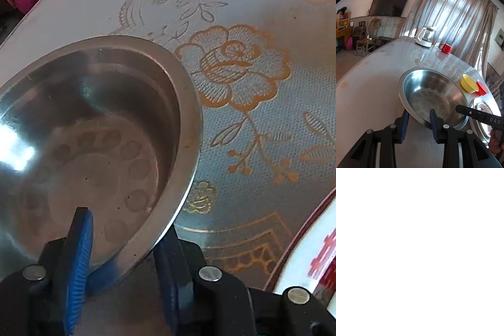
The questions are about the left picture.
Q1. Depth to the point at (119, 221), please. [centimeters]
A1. Depth: 16.0 centimeters.

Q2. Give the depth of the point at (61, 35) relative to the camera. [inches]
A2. The depth is 12.0 inches.

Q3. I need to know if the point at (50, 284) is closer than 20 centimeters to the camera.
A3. Yes.

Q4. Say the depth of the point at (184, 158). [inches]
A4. It's roughly 4.6 inches from the lens.

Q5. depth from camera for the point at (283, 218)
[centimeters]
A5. Estimated at 14.6 centimeters.

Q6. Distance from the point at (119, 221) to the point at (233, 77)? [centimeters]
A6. About 12.3 centimeters apart.

